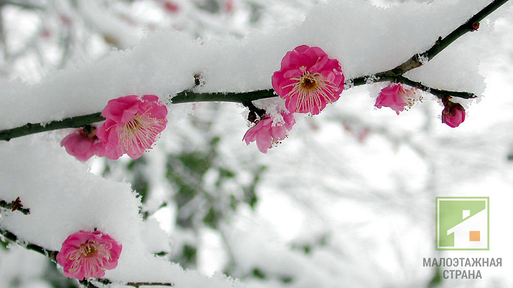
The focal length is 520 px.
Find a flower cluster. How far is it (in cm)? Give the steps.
Pixel: (298, 92)
Edges: (257, 145), (326, 54)
Span in pixels = √((326 - 257)² + (145 - 54)²) = 114 px
Real span ≈ 4.1 cm
Depth = focal length · real span / span in pixels = 520 · 4.1 / 114 = 18.7 cm
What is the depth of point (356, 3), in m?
0.192
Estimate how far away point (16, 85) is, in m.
0.216
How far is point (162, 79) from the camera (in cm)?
19.3
